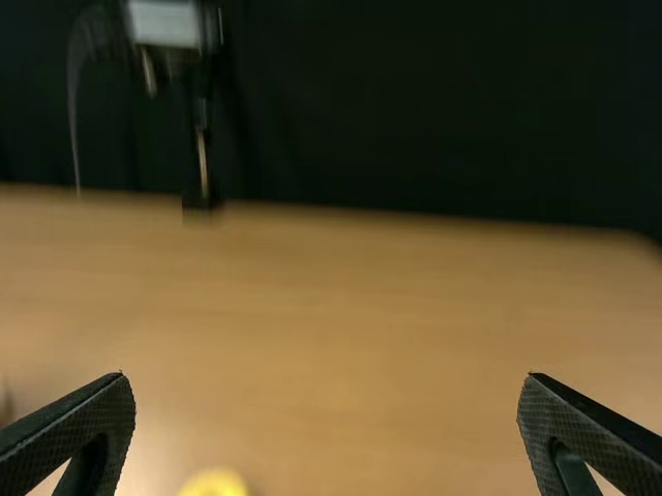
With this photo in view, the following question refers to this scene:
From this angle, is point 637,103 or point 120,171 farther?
point 120,171

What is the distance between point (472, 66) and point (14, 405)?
70.5 centimetres

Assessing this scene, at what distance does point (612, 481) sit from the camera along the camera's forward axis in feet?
0.214

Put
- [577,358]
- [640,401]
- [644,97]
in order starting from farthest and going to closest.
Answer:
[644,97]
[577,358]
[640,401]

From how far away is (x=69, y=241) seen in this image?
1.858ft

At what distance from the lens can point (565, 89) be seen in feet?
2.022

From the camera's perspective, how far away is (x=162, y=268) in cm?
51.8

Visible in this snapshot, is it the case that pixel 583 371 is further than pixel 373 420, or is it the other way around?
pixel 583 371

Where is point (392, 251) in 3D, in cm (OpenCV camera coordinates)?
(10.0, 0.3, 59.5)

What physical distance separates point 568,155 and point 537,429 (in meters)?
0.701

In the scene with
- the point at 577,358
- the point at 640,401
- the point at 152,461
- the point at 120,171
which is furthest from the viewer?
the point at 120,171

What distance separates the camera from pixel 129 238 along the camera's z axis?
0.583 meters

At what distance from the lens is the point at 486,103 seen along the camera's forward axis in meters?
0.645

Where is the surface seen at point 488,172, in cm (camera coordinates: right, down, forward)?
(28.3, -13.5, 69.0)

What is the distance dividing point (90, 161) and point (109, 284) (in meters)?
0.426

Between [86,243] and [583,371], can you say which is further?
[86,243]

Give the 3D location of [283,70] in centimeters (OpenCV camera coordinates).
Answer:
(-6.9, -30.3, 67.6)

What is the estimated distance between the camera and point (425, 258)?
1.910 feet

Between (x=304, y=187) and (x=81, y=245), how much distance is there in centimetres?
38.3

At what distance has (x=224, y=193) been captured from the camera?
0.796 m

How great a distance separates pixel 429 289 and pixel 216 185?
46.1 cm

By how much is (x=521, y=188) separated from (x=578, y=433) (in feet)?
2.305

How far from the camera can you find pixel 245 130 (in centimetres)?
73.3
